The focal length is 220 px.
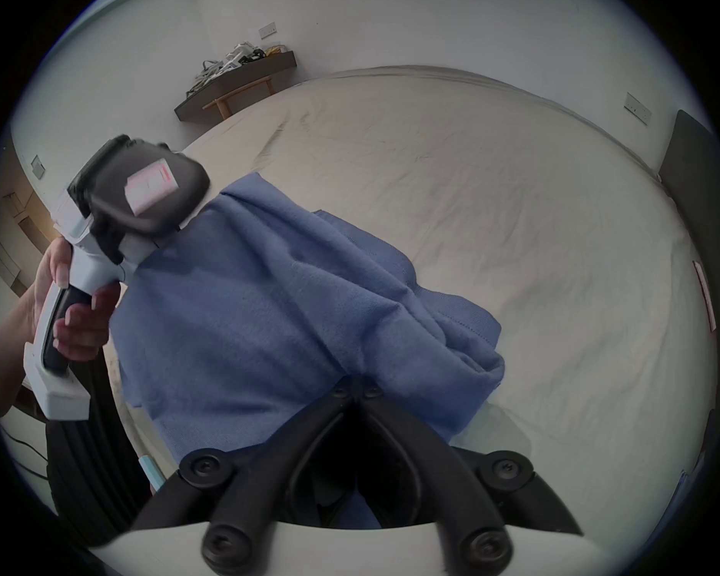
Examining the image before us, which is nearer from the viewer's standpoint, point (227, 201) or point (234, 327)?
point (234, 327)

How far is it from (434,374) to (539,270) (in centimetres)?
12.4

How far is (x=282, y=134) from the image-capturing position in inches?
12.96

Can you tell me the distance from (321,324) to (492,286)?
118 millimetres

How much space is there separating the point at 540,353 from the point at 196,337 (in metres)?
0.236

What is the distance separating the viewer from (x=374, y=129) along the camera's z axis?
0.279 m

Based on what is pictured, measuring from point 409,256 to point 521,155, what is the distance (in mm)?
261

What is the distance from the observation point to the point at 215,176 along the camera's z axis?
0.295 meters

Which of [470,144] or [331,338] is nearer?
[331,338]

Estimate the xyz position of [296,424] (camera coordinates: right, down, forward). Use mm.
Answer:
(-23, 49, 67)

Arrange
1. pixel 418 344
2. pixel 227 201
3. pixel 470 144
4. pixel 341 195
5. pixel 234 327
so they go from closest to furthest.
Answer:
pixel 418 344
pixel 234 327
pixel 227 201
pixel 341 195
pixel 470 144

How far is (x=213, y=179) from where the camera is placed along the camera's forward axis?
0.291 m

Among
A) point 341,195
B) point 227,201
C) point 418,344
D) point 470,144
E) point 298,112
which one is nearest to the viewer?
point 418,344

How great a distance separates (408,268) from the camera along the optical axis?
0.481ft

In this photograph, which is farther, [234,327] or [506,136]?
[506,136]

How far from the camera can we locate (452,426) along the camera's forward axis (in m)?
0.096

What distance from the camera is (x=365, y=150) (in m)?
0.244

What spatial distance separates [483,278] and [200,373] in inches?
8.24

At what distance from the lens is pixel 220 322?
12.9 centimetres

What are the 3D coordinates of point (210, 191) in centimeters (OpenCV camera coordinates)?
(-23.3, -15.1, 26.7)

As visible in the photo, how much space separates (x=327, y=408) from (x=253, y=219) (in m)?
0.138

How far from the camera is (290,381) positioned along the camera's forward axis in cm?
12.0

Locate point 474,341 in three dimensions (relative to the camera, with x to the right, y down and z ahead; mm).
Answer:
(66, 31, 112)
